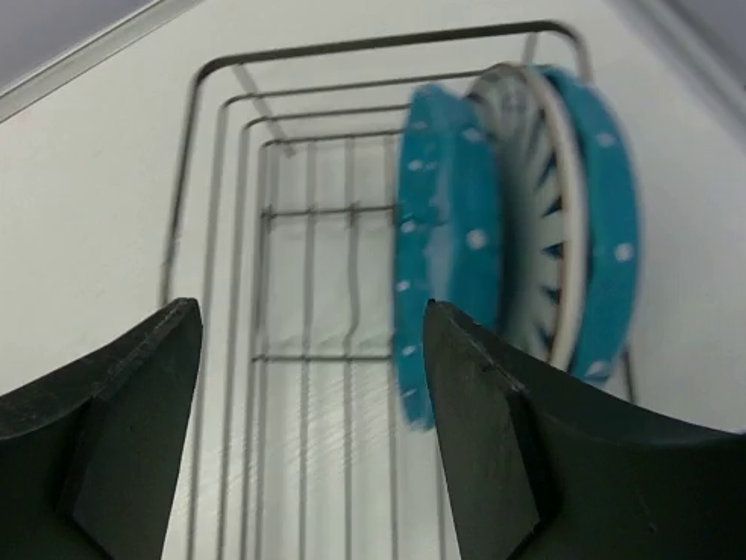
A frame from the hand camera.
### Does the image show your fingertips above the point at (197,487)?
yes

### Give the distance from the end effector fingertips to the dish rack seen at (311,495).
31.6 centimetres

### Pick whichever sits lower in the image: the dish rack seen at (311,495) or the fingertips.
the dish rack seen at (311,495)

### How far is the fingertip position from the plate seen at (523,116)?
20.2 centimetres

